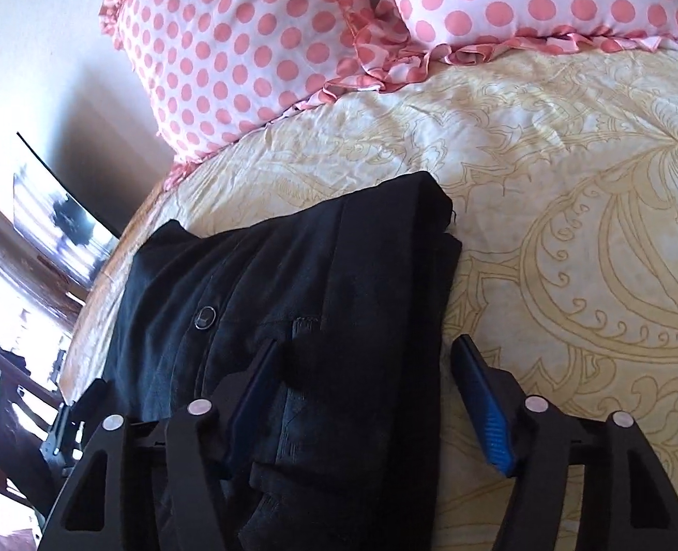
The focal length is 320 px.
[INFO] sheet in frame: Y
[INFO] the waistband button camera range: 6 inches
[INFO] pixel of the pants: [316, 297]
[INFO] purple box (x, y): not in view
